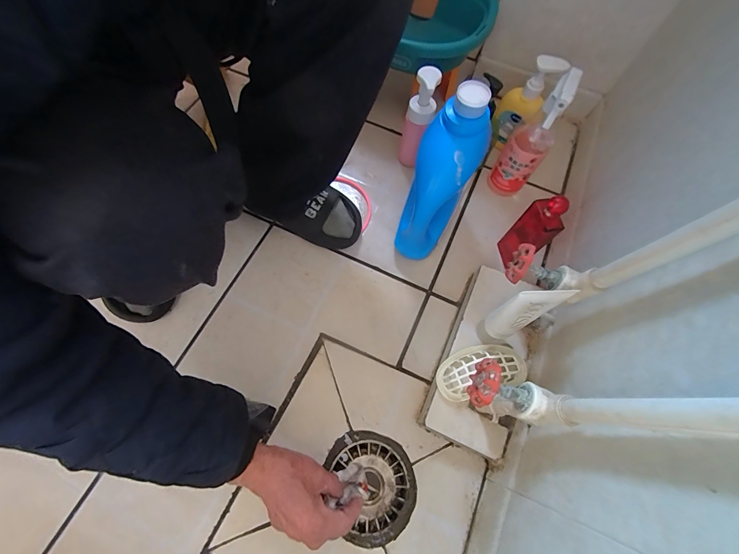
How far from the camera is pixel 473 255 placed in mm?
586

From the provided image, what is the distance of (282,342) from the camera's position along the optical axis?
515 mm

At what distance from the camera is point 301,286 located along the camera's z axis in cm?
54.8

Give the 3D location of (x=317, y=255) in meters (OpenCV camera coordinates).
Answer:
(-0.091, -0.038, 0.574)

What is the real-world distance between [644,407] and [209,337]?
52.4cm

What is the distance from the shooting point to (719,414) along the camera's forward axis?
178 millimetres

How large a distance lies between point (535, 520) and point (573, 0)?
744mm

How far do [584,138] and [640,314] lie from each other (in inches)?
19.82

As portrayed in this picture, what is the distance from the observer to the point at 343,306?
53.7cm

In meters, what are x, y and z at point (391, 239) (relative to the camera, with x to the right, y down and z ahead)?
(0.040, -0.069, 0.594)

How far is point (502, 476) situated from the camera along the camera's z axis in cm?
41.5

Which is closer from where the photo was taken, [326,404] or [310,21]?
[310,21]

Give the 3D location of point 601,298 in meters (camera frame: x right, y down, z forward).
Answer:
(0.261, 0.024, 0.370)

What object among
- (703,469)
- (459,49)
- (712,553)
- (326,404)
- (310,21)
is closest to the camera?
(712,553)

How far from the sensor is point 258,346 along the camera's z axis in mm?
508

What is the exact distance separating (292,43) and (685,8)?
22.20 inches

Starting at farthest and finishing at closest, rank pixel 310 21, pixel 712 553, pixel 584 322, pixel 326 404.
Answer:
pixel 326 404, pixel 584 322, pixel 310 21, pixel 712 553

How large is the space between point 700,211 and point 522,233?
0.756ft

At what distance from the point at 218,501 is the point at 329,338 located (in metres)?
0.25

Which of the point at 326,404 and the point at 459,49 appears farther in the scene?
the point at 459,49

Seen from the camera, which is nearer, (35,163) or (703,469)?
(35,163)

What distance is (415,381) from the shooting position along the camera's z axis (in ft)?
1.65

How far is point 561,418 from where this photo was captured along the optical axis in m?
0.30
